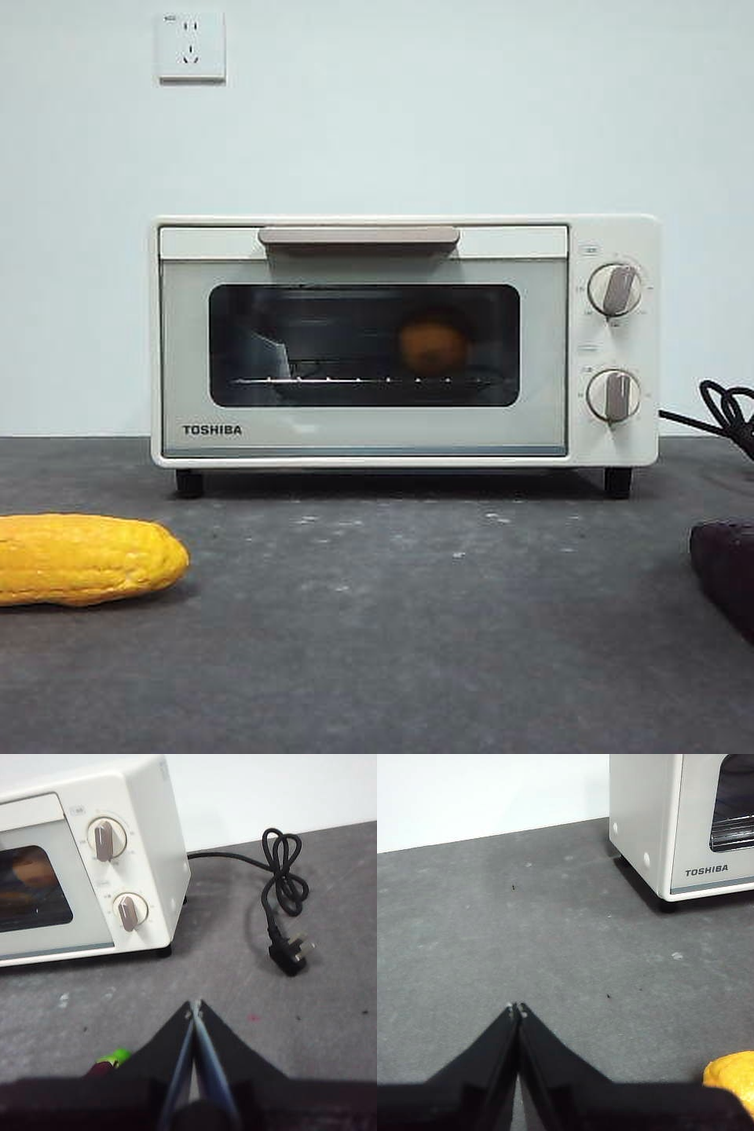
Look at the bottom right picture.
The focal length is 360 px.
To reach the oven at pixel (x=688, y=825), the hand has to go right.
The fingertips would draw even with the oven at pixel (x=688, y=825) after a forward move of 237 millimeters.
